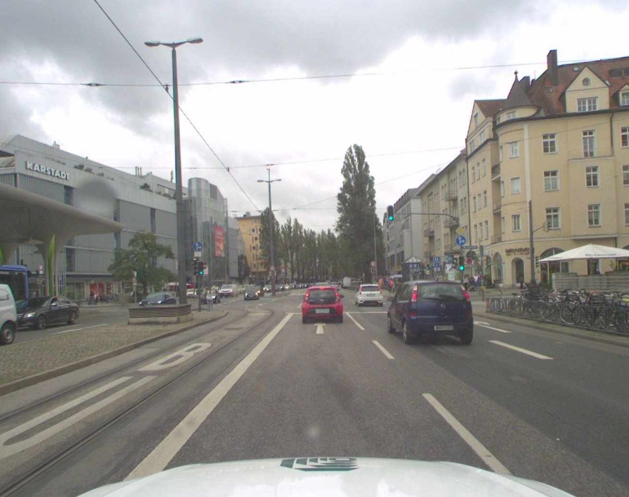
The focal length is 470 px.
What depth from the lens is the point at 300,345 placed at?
37.5ft

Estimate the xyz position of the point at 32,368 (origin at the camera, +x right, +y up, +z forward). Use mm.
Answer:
(-5064, -2133, 8181)

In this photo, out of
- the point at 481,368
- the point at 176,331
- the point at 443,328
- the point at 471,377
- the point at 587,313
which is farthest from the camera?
the point at 176,331

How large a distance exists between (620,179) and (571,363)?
153 feet

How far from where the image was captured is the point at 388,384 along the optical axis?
677cm

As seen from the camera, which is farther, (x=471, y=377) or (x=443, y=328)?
(x=443, y=328)

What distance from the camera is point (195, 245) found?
95.2 ft

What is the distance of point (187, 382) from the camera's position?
283 inches

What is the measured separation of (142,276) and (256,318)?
44.1 meters

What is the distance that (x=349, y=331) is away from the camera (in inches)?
587

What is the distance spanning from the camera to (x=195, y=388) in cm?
672

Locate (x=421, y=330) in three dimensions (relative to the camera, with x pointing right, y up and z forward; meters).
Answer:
(2.50, -1.91, 10.76)

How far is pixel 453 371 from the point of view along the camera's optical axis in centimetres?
780

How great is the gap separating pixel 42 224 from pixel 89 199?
4753 centimetres

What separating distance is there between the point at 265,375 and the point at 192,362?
6.98 feet

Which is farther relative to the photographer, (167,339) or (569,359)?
(167,339)

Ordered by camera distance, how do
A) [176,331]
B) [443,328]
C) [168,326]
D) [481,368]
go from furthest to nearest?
[168,326], [176,331], [443,328], [481,368]

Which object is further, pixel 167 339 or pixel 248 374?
pixel 167 339

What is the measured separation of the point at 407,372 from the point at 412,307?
3.36m

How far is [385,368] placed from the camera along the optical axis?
8.19 meters

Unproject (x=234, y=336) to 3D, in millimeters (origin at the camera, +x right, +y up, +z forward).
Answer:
(-2386, -2605, 13625)

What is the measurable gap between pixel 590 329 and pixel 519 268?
143ft

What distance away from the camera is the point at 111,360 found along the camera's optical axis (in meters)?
9.77
